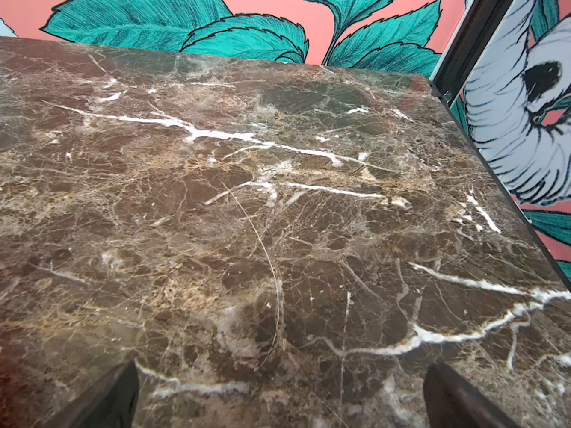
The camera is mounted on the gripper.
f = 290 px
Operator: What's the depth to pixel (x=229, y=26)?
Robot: 34.3 centimetres
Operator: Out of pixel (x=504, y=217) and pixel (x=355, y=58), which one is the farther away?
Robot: Pixel (x=355, y=58)
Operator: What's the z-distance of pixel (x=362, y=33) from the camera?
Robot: 37.3 centimetres
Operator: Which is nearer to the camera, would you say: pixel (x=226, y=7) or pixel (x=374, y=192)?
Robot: Pixel (x=374, y=192)
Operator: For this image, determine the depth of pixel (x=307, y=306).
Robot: 17.7 centimetres
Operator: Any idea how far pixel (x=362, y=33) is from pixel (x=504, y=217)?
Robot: 26.9 centimetres
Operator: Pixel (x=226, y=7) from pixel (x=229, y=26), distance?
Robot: 1.8 centimetres
